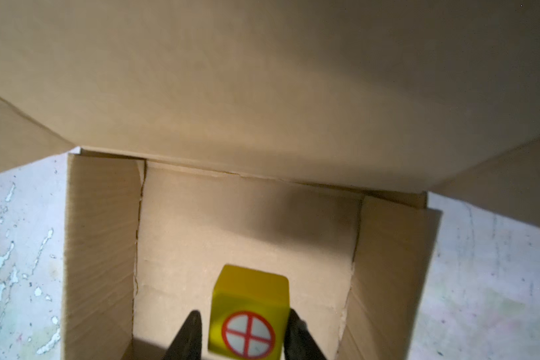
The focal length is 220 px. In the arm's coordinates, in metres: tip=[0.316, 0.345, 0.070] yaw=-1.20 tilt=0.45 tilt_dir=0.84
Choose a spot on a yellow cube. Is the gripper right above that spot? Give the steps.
Yellow cube: at (250, 292)
Where the gripper would land: (237, 322)
Gap right in the picture ~ 0.007 m
Gap up in the picture ~ 0.017 m
Picture right, in the arm's axes = (cos(yaw), sin(yaw)) = (cos(-1.20), sin(-1.20)) = (0.362, -0.932)
Picture up, in the arm's axes = (-sin(yaw), cos(yaw)) = (0.932, 0.362)
Move = gap right * picture right + gap up * picture up = 0.007 * (0.362, -0.932) + 0.017 * (0.932, 0.362) = (0.018, 0.000) m
Goal = tip + move = (0.316, 0.345) + (0.018, 0.000) = (0.334, 0.345) m
Distance to move = sqrt(0.018**2 + 0.000**2) = 0.018 m
Lined up (within 0.02 m)? 0.018 < 0.02, so yes
